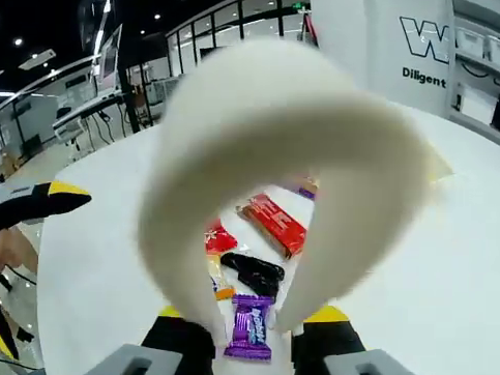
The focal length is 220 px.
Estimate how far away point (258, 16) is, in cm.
289.4
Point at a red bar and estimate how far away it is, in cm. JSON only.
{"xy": [270, 223], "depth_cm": 18.4}
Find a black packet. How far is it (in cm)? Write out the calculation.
Pixel: (253, 272)
Edges: (245, 284), (256, 258)
Apparent span = √((256 - 245)² + (284 - 258)²) = 28 px
Real span ≈ 2.1 cm
Distance = focal length × real span / apparent span = 220 × 2.1 / 28 = 16.5 cm
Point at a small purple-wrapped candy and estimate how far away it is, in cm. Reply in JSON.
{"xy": [250, 326], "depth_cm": 12.1}
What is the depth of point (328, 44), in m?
1.89
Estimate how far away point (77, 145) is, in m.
2.87
